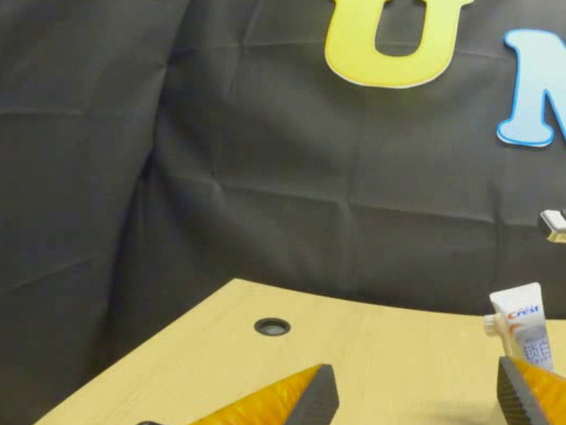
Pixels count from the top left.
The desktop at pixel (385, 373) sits 423 millimetres from the camera.
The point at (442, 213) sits 693 millimetres from the camera.
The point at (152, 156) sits 958 millimetres from the camera.
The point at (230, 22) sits 860 millimetres from the camera.
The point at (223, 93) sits 864 millimetres from the camera.
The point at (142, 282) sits 1020 millimetres from the camera.
